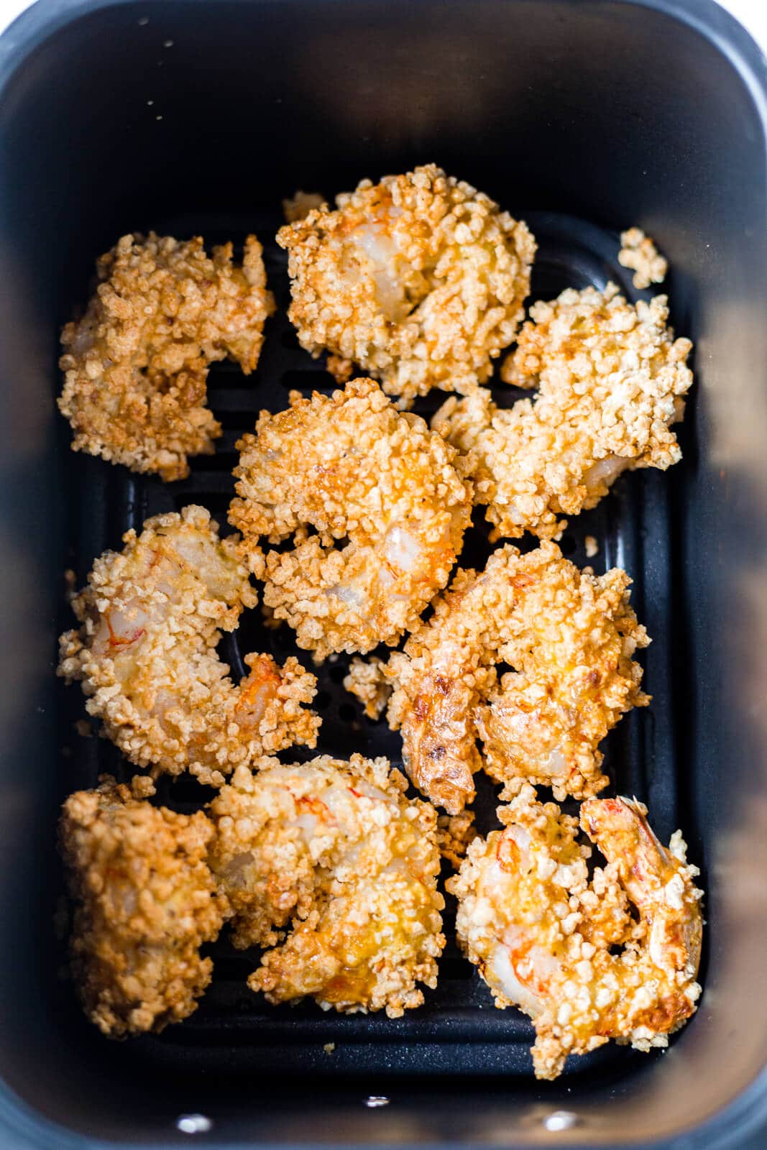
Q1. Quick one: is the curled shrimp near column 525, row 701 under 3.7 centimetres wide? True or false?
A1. False.

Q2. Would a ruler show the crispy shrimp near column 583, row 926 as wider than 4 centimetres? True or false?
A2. True.

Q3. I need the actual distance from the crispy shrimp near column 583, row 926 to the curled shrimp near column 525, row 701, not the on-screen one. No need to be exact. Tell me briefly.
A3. Approximately 5 centimetres.

